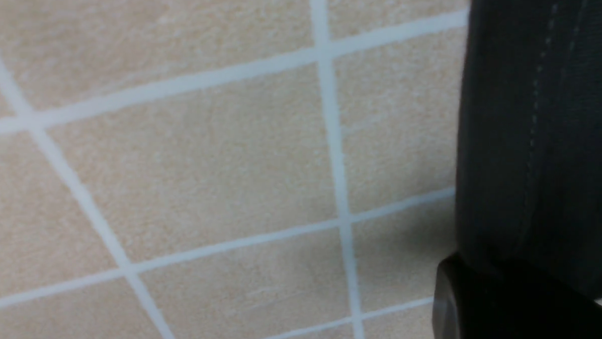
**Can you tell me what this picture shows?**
It shows a close-up of a beige tiled surface with pale grid lines, with something dark that has a stitched seam along the right side.

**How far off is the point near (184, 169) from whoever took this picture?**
86mm

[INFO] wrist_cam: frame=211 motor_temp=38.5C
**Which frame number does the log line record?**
Frame 211

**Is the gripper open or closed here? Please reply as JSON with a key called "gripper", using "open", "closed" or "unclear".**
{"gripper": "unclear"}

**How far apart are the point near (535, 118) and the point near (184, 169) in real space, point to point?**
68mm

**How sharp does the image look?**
Somewhat soft and blurry

